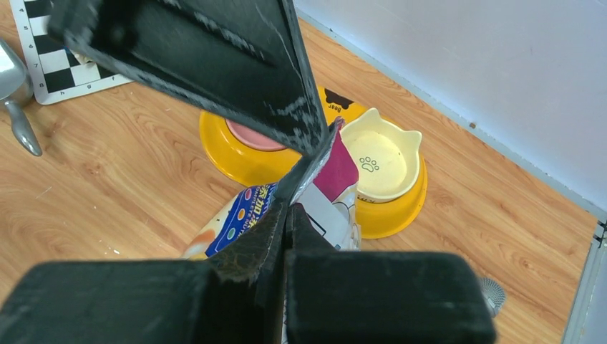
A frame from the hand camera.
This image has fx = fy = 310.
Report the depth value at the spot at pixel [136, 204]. Approximately 42.6 cm.
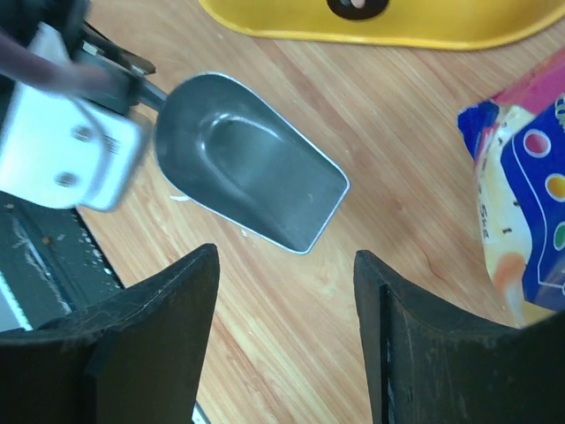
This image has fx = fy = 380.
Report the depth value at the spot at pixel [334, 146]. Approximately 33.3 cm.
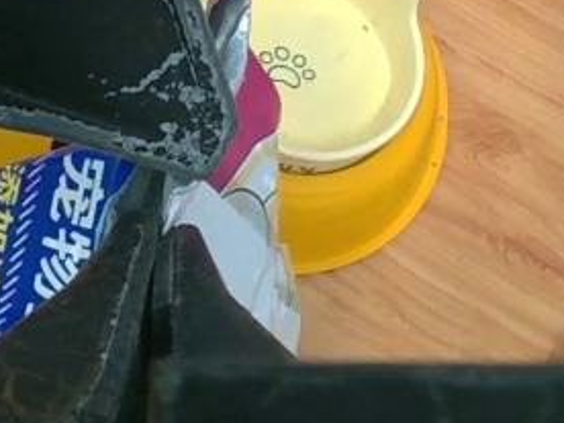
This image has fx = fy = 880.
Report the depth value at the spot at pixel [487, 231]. Approximately 51.6 cm.
